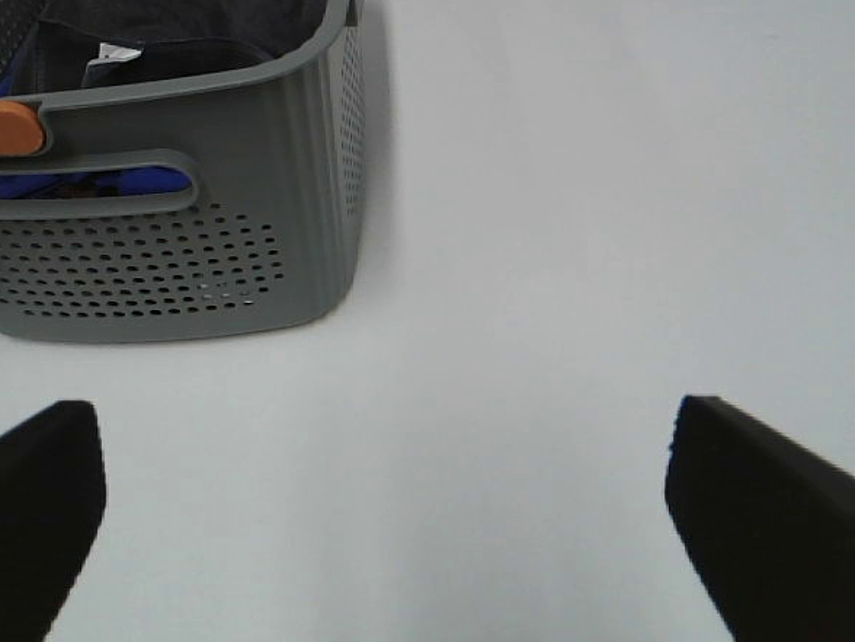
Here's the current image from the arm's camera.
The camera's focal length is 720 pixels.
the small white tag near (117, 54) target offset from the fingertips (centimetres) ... left 15.6, then up 3.5, then forward 34.6
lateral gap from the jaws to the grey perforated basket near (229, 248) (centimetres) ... left 7.7
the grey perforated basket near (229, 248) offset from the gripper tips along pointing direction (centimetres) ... 24.4
